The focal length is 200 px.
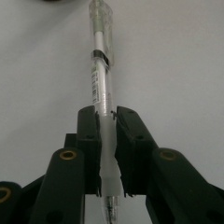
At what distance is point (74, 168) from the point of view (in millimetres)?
64

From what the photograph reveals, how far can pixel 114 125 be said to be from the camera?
94 millimetres

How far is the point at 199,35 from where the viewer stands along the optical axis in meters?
0.19

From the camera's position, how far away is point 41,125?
0.453ft

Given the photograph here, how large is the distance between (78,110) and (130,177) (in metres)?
0.08

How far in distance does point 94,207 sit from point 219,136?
106 millimetres

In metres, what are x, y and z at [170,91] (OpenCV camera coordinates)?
(0.045, -0.016, 0.165)

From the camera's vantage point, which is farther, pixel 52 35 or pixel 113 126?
pixel 52 35

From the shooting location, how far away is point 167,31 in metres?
0.19

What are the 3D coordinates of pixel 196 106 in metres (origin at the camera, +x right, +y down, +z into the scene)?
(0.064, -0.005, 0.165)

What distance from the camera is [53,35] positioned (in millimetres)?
166

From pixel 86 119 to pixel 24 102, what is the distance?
7.5 cm

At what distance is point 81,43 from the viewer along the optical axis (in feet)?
0.55

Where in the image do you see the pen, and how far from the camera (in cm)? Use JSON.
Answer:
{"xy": [101, 79], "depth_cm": 9.8}

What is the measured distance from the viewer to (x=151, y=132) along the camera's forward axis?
0.15 m

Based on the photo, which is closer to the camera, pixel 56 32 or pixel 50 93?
pixel 50 93

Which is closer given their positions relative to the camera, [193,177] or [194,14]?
[193,177]
